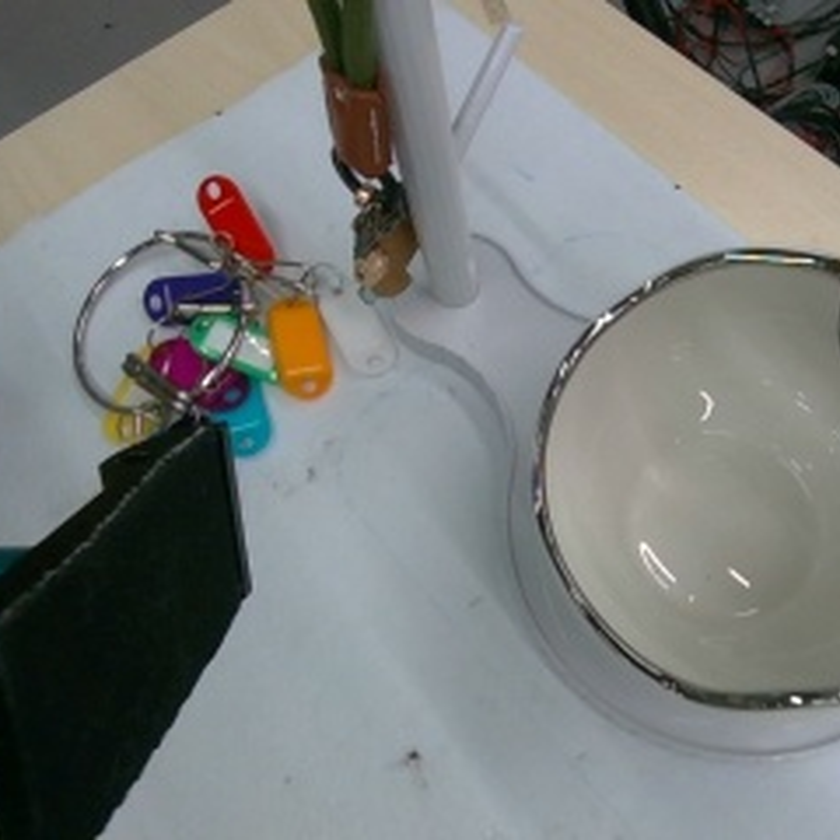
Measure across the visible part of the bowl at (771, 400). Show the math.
Actual size ≈ 16.0 cm
Opposite edges: (731, 751), (782, 253)
Size in the image = √((782 − 731)² + (751 − 253)²) = 501 px
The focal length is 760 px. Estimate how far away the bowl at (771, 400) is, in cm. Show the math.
Distance = focal length × actual size / size in the image = 760 × 16.0 / 501 = 24.3 cm
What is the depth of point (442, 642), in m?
0.278
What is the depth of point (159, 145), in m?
0.403
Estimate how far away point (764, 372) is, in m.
0.250
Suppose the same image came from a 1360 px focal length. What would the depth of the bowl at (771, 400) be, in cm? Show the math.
Distance = focal length × actual size / size in the image = 1360 × 16.0 / 501 = 43.4 cm
